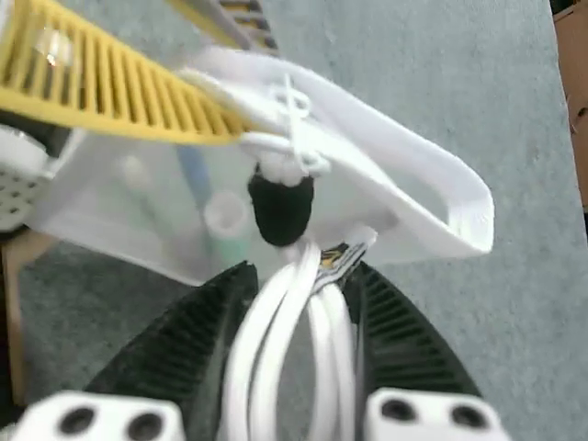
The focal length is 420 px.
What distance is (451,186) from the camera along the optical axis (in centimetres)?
16.4

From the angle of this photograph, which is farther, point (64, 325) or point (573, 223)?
point (573, 223)

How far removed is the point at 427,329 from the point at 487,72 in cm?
42.8

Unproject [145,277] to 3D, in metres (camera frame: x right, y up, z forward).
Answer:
(-0.103, -0.043, 0.302)

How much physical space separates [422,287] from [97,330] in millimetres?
272

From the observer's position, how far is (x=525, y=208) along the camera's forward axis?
44.4cm

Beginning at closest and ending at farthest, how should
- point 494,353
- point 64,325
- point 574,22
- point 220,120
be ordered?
point 220,120
point 64,325
point 494,353
point 574,22

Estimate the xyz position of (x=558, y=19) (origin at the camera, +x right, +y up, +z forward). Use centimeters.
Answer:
(73.5, 53.9, 113.5)

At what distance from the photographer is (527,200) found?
447 mm

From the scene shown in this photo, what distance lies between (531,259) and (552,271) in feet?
0.11

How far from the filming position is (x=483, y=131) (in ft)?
1.42

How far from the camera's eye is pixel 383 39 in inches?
15.74

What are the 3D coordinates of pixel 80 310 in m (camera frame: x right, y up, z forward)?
(-0.141, -0.064, 0.285)

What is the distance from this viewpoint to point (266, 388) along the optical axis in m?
0.10

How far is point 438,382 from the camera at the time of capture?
0.08 meters

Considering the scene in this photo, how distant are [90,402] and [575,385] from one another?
52.3cm

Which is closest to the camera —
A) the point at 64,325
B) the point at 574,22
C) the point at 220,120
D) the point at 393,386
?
the point at 393,386

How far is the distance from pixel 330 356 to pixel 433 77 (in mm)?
382

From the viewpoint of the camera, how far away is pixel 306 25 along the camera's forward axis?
0.37 m

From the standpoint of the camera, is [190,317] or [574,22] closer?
[190,317]

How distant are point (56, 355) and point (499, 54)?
497 millimetres

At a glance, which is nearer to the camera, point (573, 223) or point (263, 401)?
point (263, 401)

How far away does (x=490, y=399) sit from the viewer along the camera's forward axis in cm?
39.9
